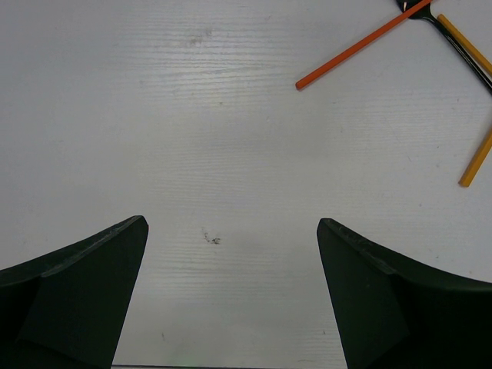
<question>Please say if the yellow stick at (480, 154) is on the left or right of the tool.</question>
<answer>Right, I think.</answer>
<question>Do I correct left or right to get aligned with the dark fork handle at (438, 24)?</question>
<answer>From what I can see, right.</answer>
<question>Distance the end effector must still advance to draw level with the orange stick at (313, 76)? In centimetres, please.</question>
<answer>16.3 cm ahead.</answer>
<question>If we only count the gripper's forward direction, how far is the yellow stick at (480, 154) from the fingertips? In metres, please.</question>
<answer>About 0.113 m.</answer>
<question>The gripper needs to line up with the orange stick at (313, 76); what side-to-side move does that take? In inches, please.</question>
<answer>About 2.6 in right, I think.</answer>
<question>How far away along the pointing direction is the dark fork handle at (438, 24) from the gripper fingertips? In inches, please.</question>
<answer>The dark fork handle at (438, 24) is 7.5 in ahead.</answer>
